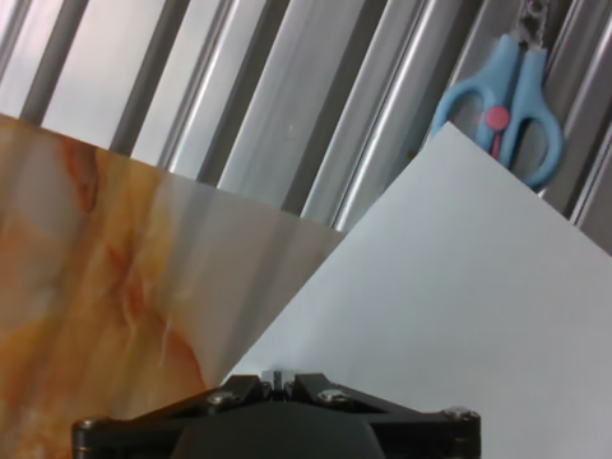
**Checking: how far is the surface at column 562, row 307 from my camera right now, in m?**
Approximately 0.255 m.

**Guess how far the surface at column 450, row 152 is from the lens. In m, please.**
Approximately 0.249 m.

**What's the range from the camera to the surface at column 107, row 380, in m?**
Approximately 0.257 m.

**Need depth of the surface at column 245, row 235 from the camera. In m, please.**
Approximately 0.258 m.

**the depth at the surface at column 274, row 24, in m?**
Approximately 0.254 m.

